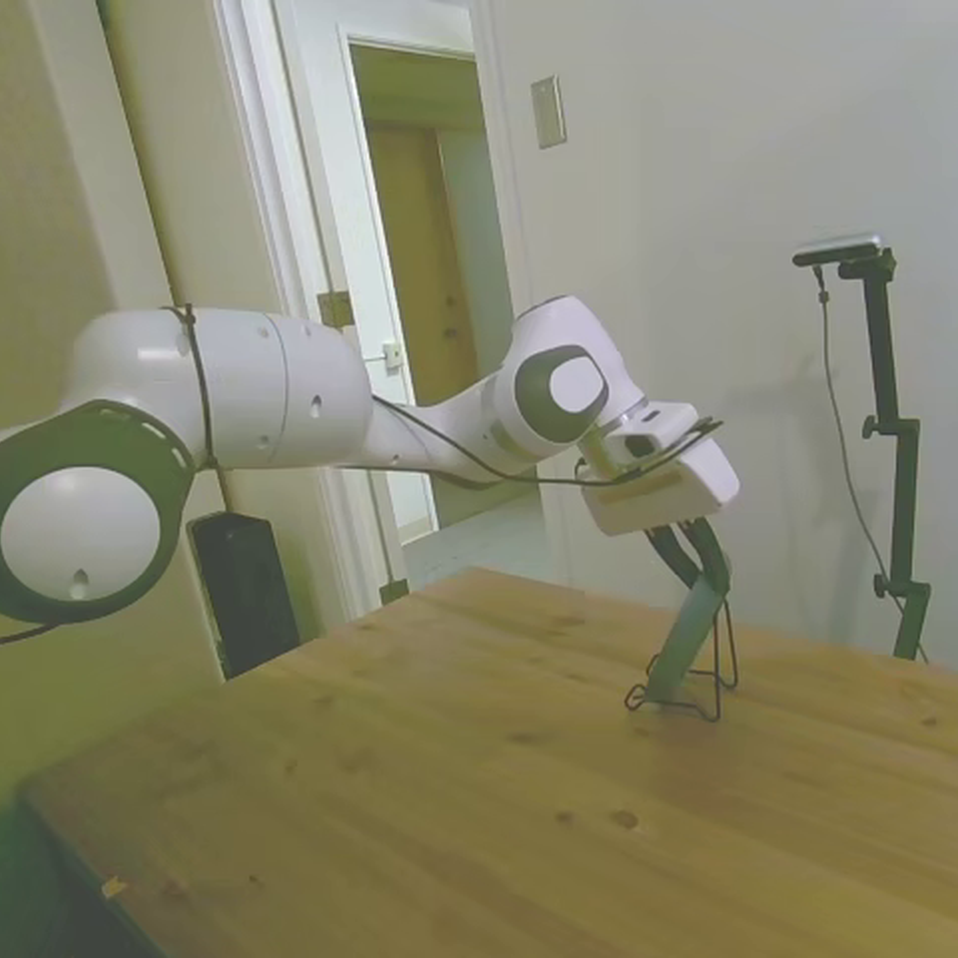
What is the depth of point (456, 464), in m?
0.75
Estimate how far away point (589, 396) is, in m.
0.71
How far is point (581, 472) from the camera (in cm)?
88.5
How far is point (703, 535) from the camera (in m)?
0.80
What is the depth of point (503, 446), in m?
0.71
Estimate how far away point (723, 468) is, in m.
0.75
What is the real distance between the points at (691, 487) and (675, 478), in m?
0.02
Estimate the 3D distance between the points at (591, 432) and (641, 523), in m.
0.13
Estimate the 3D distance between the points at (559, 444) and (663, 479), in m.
0.13
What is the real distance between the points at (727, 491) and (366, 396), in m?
0.35
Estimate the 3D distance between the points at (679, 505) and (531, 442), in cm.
17.4
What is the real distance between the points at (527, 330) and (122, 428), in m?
0.39
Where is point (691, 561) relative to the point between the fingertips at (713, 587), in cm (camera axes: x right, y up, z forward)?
-2.2, 2.7, 1.3
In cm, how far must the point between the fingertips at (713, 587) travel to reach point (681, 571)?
3.8
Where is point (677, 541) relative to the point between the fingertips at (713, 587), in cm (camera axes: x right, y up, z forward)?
-3.8, 4.9, 0.7
